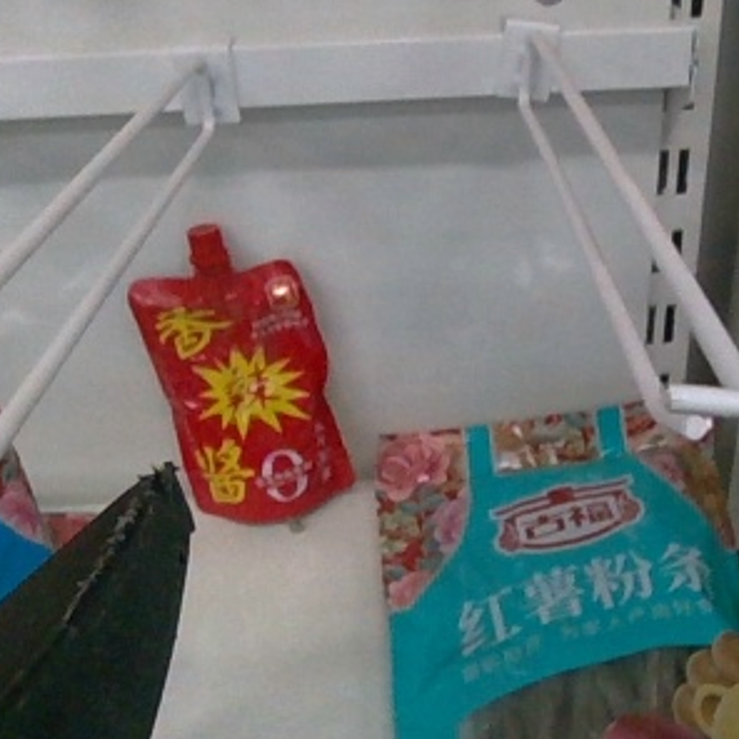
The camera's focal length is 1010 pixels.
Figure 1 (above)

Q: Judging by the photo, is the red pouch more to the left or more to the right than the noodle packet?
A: left
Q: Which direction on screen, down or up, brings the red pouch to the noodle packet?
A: down
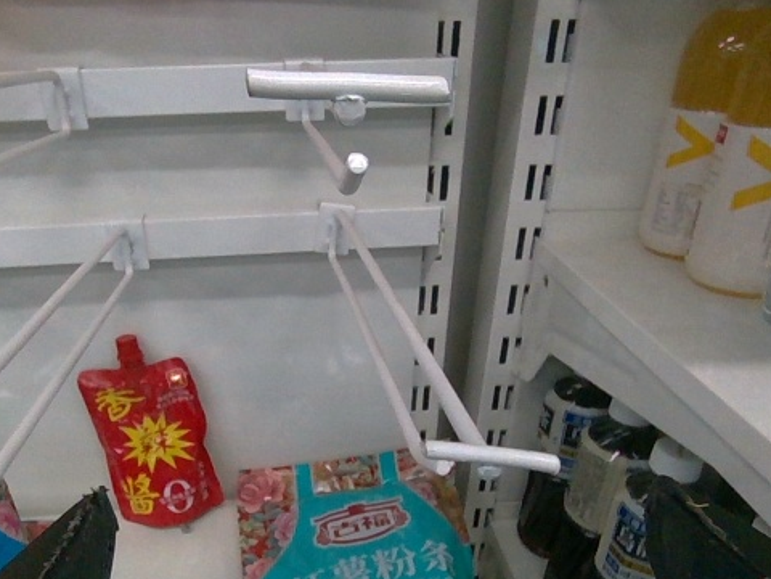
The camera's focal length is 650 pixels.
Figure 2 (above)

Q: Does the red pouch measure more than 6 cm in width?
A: yes
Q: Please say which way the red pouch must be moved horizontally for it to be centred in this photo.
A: right
